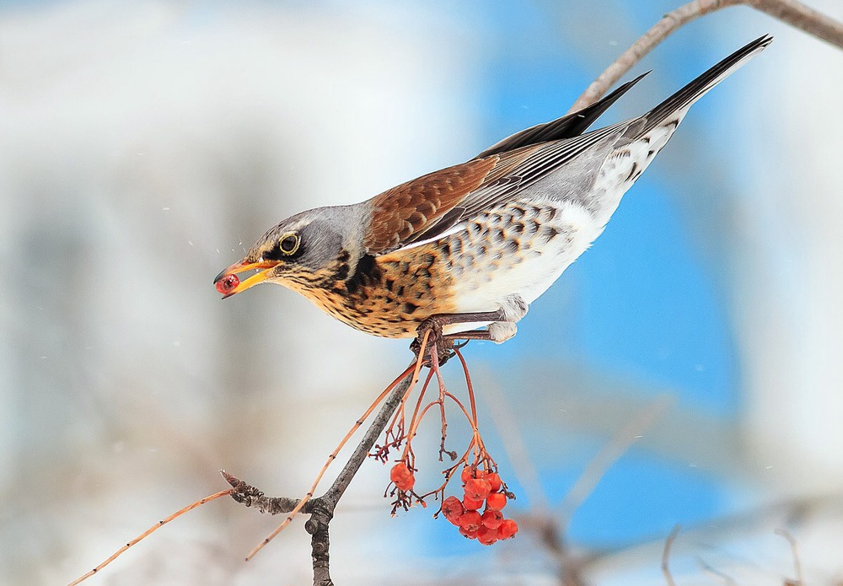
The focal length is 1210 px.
1. Measure how far point [282, 238] and the bird at [471, 224] are from each other. Roughly is fine.
8 centimeters.
2. Measure how far point [415, 253] and the red berry cluster at [473, 504] are from each other. Roughly is fine.
11 centimeters.
3. Measure how far point [457, 190] and point [260, 256] are from each other. Roughly is fine.
9 centimeters.
4. What distance separates the red berry cluster at [473, 504] from the camera? Roughly is fine.
46 centimeters.
5. Say the depth of the bird at [471, 224]. Roughly is fine.
51 centimeters.
6. Tell me the distance from the viewpoint to point [260, 256]. Roughly is fine.
49 centimeters.
7. please estimate depth for point [415, 253]
Roughly is fine.
51 centimeters.
